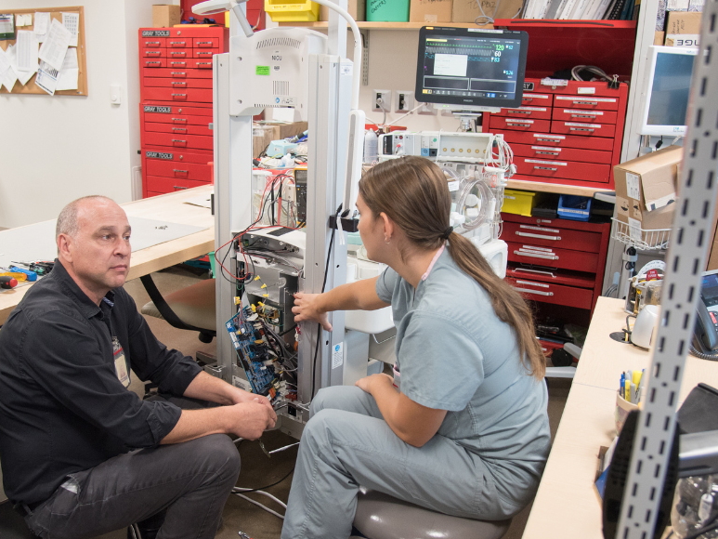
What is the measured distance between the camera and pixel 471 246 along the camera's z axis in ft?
4.67

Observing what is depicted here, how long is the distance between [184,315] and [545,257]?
5.92 ft

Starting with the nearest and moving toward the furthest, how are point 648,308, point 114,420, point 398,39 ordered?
point 114,420 → point 648,308 → point 398,39

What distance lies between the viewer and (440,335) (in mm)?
1245

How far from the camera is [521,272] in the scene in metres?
3.39

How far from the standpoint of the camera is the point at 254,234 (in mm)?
2000

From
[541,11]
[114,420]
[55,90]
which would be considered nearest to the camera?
[114,420]

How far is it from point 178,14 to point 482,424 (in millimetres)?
3887

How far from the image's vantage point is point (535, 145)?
3.22m

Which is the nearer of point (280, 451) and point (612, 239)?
point (280, 451)

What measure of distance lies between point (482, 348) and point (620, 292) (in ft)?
5.81

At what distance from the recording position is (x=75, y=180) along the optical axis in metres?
4.88

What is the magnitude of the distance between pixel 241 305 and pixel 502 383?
38.8 inches

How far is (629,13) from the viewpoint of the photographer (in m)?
3.14

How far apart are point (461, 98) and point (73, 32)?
3122 millimetres

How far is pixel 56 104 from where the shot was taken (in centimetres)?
478

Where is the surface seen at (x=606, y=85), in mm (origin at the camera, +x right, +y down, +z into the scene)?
(1119, -833, 3017)

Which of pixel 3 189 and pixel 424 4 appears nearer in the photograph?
pixel 424 4

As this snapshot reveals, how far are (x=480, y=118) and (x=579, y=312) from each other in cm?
121

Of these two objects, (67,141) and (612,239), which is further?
(67,141)

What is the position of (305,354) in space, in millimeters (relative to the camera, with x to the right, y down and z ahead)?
(-165, 259, 1974)

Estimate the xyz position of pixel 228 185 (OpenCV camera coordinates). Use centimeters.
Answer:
(-41, -26, 201)

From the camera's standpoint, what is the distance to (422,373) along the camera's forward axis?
1.25 m
